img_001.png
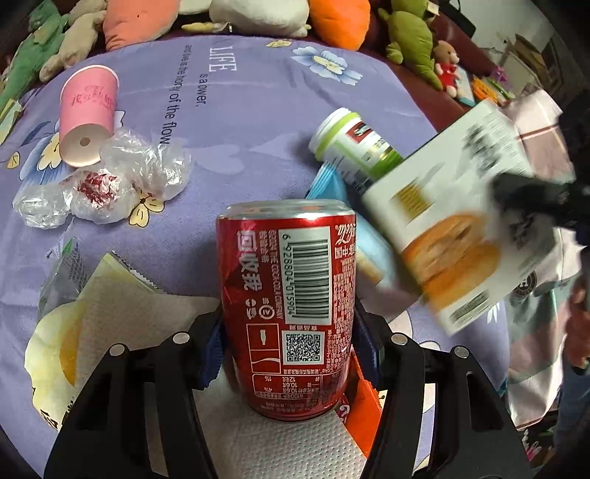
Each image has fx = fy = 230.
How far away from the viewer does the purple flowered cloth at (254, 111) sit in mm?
205 millimetres
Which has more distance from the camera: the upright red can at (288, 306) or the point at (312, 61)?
the point at (312, 61)
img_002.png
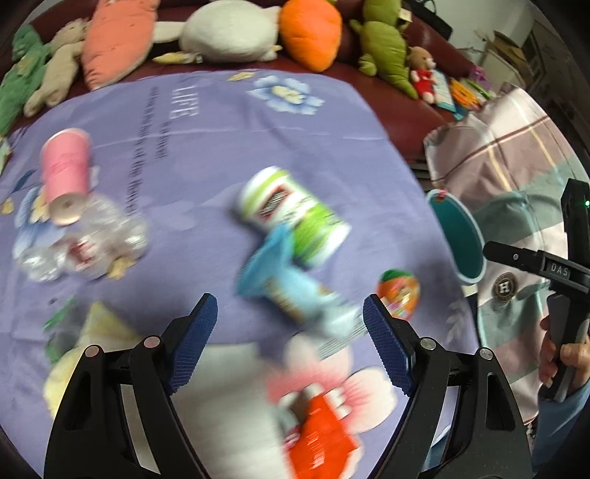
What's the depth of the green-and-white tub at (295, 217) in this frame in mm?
176 millimetres
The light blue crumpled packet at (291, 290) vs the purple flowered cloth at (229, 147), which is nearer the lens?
the light blue crumpled packet
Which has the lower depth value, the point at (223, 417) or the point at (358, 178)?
the point at (223, 417)
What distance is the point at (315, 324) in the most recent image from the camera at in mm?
155 millimetres
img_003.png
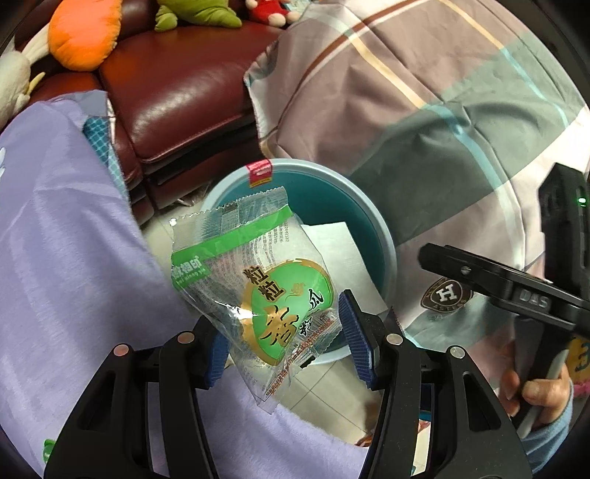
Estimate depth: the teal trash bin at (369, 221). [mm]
284 millimetres
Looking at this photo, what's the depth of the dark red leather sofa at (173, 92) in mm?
297 millimetres
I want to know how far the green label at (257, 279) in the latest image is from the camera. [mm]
90 millimetres
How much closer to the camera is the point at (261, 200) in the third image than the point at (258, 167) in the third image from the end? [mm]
64 millimetres
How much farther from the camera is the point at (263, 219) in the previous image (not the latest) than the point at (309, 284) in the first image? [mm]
112 millimetres
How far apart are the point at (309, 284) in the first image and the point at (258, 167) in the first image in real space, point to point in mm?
133 millimetres
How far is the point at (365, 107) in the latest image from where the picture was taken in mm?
237 millimetres
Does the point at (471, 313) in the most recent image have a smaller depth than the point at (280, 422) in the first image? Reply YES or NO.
NO
